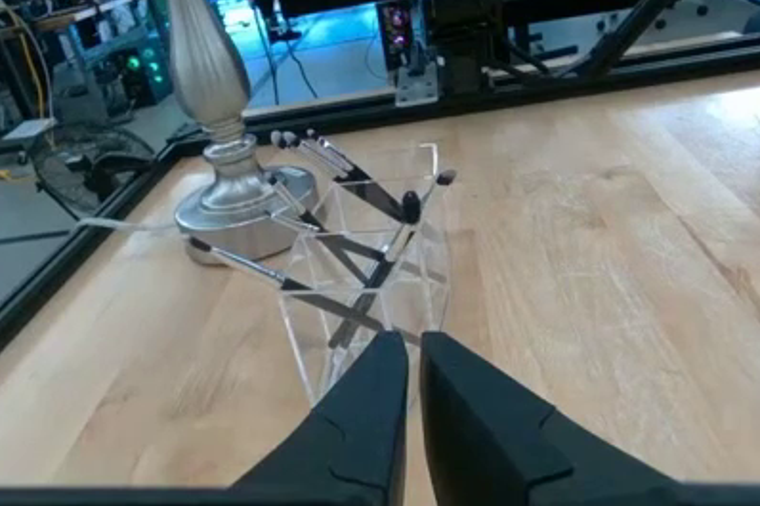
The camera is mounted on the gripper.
The depth of the brushes at (369, 199) is 387mm.
